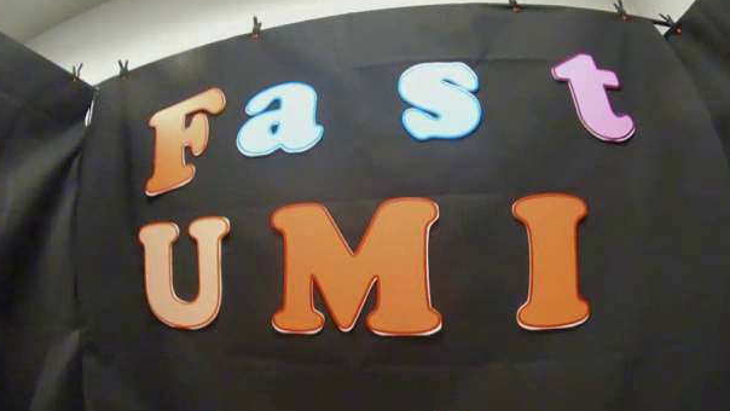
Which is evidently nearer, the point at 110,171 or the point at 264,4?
the point at 110,171

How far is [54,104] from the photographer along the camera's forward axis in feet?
3.043

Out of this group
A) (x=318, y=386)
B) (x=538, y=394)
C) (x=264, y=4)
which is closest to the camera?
(x=538, y=394)

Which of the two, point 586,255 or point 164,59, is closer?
point 586,255

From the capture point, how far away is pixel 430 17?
91.2 centimetres

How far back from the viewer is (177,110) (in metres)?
0.971

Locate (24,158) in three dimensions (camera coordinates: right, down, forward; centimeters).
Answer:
(-91.9, -19.7, 78.7)

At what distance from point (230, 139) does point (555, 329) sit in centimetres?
84.3

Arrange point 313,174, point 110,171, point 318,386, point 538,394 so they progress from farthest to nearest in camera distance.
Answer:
point 110,171, point 313,174, point 318,386, point 538,394

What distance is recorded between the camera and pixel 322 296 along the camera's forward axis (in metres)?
0.738

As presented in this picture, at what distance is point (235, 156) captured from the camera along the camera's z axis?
88.0 centimetres

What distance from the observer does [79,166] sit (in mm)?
981

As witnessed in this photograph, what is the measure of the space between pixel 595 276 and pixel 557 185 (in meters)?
0.212

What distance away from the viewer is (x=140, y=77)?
3.498ft

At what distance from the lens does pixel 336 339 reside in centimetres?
70.7

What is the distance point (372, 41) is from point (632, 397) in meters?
1.075

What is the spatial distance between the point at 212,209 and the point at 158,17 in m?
1.618

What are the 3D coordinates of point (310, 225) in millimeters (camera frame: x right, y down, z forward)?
(-109, 45, 784)

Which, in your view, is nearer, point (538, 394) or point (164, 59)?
point (538, 394)

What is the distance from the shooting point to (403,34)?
90.7 centimetres

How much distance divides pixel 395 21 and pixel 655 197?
773mm

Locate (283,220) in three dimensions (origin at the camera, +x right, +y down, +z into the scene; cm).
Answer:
(-16.6, 3.4, 79.9)

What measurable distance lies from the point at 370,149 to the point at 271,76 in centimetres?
36.5
